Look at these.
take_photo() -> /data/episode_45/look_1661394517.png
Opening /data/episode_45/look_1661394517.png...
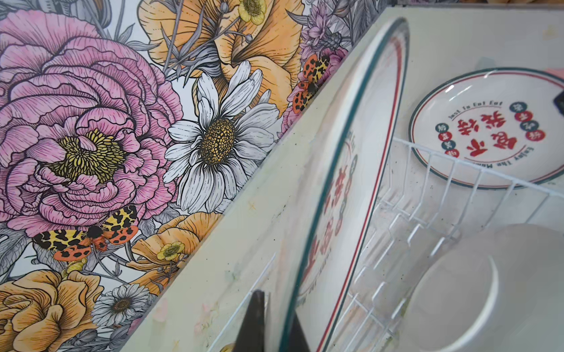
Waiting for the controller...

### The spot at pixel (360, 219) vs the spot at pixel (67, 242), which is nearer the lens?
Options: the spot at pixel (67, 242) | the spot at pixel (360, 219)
the spot at pixel (360, 219)

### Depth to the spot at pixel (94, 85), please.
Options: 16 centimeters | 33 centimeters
33 centimeters

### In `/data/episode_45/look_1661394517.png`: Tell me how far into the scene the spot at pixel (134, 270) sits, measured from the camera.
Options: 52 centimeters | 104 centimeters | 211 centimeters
52 centimeters

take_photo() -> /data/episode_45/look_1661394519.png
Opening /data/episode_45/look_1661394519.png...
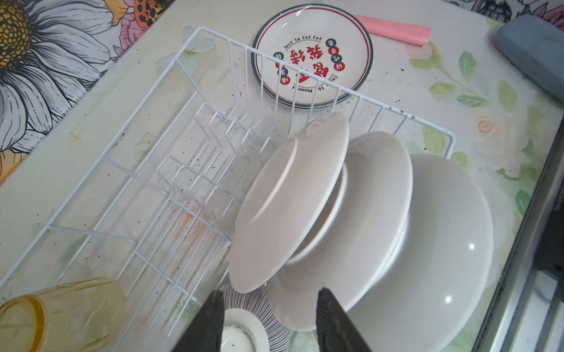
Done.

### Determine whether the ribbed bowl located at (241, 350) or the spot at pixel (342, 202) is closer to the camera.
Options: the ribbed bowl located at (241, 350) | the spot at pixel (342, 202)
the spot at pixel (342, 202)

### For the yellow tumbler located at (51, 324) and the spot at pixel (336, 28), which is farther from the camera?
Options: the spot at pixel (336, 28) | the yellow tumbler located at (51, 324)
the spot at pixel (336, 28)

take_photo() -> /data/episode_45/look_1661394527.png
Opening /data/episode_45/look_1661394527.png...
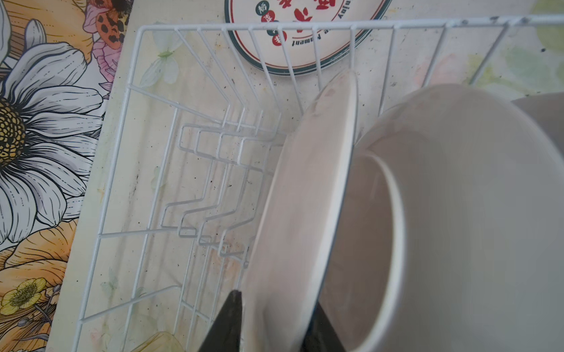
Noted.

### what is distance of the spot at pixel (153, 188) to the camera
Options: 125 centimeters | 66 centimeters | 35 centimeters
35 centimeters

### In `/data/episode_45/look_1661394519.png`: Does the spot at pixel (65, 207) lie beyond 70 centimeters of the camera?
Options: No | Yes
No

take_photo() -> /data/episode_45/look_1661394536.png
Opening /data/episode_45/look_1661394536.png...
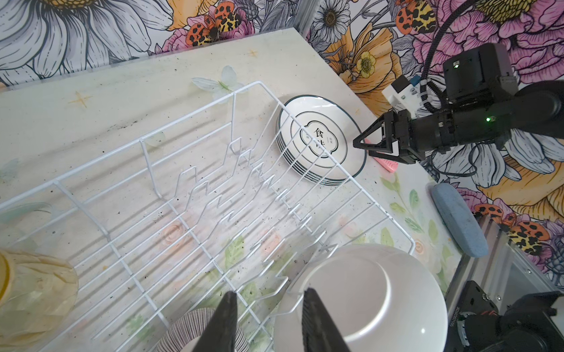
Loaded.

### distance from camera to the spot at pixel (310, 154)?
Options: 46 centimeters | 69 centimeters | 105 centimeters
46 centimeters

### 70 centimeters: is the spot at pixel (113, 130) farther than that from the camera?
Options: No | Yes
No

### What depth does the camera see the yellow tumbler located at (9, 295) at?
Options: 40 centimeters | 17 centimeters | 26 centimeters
17 centimeters

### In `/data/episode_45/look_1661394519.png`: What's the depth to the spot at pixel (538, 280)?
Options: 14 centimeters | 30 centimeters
30 centimeters

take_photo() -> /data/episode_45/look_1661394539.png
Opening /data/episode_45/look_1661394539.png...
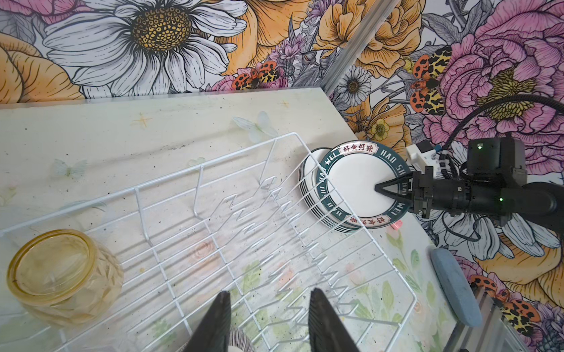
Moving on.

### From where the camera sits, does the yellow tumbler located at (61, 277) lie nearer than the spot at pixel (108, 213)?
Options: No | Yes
Yes

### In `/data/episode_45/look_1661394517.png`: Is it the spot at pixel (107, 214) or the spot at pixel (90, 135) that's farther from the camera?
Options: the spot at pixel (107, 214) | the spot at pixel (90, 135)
the spot at pixel (107, 214)

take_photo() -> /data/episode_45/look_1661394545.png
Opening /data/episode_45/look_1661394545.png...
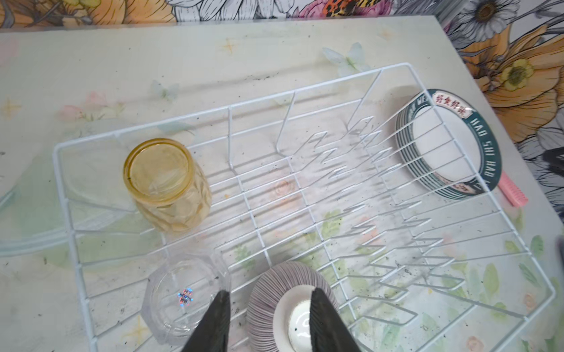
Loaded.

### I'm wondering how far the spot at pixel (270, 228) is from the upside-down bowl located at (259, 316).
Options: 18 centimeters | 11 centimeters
11 centimeters

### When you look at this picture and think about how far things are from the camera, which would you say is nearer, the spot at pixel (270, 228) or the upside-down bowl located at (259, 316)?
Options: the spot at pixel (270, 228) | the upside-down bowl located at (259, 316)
the upside-down bowl located at (259, 316)

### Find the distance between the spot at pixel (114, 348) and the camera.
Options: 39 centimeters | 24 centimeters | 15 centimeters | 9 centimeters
24 centimeters

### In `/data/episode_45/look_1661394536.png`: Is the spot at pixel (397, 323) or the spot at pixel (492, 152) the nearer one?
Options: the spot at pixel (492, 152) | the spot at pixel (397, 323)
the spot at pixel (397, 323)

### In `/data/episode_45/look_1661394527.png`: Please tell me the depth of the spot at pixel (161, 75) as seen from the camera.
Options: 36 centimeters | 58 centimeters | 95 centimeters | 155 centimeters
36 centimeters

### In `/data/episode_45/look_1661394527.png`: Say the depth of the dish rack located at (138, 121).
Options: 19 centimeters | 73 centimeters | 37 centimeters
37 centimeters

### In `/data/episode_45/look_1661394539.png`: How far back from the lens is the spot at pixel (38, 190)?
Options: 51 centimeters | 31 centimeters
31 centimeters

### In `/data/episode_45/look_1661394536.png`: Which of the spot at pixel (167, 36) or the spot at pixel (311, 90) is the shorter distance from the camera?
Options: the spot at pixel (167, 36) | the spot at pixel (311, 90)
the spot at pixel (167, 36)

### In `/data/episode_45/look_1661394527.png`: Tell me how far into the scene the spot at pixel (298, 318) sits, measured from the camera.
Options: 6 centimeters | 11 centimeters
6 centimeters

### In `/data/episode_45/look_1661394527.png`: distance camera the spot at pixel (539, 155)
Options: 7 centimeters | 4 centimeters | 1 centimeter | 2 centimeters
7 centimeters

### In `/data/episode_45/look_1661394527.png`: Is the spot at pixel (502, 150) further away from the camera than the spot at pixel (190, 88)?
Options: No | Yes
No

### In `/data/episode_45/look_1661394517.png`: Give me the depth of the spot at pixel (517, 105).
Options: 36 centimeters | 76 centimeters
36 centimeters

